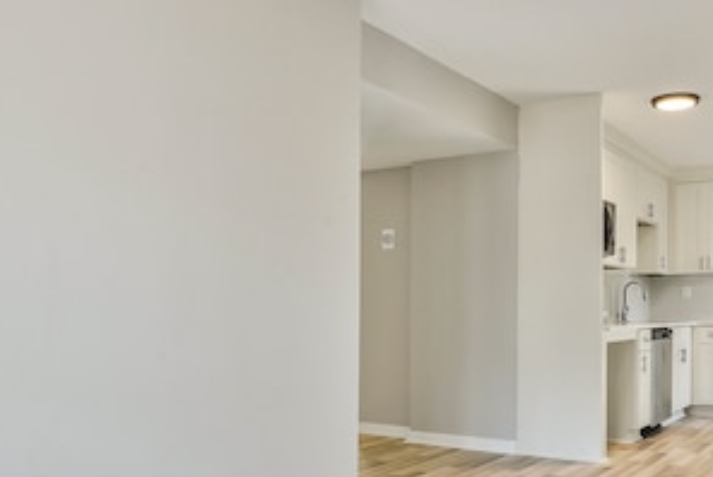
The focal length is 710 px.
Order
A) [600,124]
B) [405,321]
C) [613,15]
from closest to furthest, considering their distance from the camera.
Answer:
[613,15] < [600,124] < [405,321]

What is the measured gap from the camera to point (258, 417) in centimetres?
267

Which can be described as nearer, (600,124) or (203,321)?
(203,321)

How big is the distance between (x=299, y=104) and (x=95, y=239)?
1.02 meters

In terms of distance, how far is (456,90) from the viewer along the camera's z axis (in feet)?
14.3

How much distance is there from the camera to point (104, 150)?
231 cm

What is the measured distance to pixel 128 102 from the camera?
2.38 meters

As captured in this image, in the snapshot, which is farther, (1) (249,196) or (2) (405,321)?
(2) (405,321)

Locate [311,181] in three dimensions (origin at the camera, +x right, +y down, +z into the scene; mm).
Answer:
(-158, -217, 2977)

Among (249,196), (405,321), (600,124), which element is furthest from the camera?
(405,321)

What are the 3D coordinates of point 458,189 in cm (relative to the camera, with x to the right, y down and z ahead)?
(78, -35, 523)

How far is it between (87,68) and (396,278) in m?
3.65

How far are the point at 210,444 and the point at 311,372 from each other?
1.78ft

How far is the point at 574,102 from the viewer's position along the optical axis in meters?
4.70

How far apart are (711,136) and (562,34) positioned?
2.60 meters

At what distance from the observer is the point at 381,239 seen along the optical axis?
582cm

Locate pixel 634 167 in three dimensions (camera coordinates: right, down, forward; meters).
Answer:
(2.41, -0.62, 5.90)

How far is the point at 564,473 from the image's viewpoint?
13.5 feet

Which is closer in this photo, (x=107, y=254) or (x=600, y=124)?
(x=107, y=254)

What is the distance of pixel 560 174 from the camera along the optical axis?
15.4 feet

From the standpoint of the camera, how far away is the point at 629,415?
5.07 meters

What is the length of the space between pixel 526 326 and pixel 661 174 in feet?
9.53

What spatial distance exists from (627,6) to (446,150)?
1.94m
